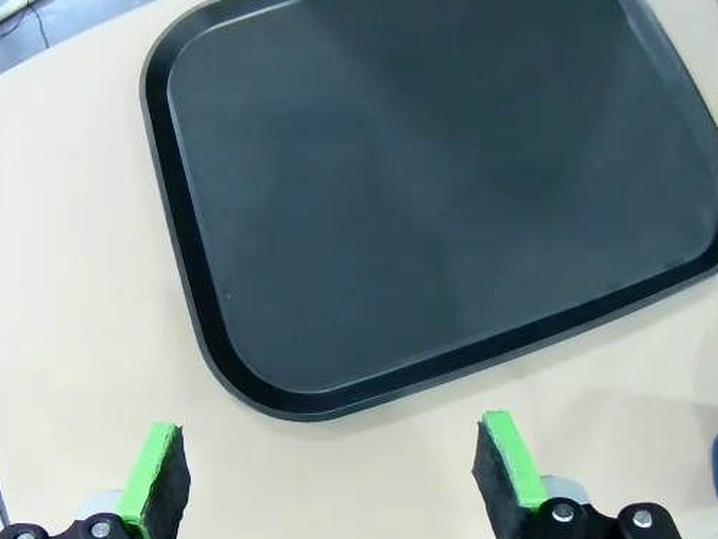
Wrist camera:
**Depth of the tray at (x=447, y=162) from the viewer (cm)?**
28.5 cm.

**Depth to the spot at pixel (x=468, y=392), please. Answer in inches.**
10.5 in.

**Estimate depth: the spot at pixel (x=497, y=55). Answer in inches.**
11.8 in.

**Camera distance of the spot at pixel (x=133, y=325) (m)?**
0.274 m.

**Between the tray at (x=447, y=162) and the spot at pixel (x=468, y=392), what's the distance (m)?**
0.125 m.

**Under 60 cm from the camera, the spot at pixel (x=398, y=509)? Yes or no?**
Yes.

